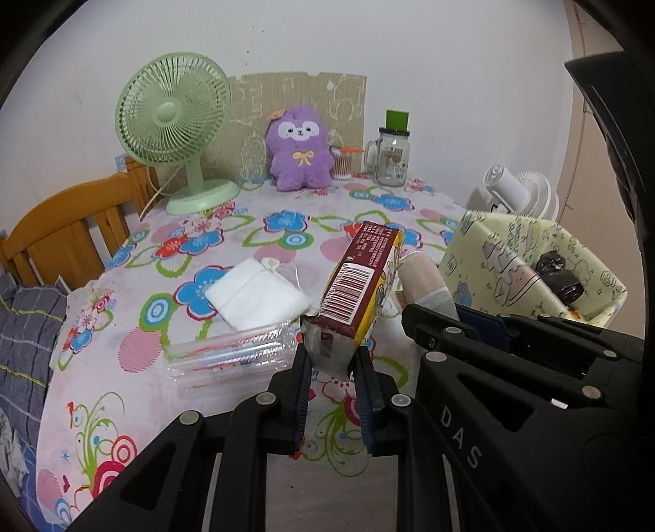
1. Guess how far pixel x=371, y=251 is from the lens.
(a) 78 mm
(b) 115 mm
(b)
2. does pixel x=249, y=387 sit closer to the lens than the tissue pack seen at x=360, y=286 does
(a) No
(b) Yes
(a)
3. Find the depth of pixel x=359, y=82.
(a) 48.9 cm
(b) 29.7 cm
(a)
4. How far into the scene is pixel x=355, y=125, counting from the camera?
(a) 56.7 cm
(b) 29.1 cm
(a)
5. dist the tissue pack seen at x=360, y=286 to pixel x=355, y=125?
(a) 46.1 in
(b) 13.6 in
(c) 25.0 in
(c)
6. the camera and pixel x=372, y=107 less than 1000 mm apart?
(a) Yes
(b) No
(a)
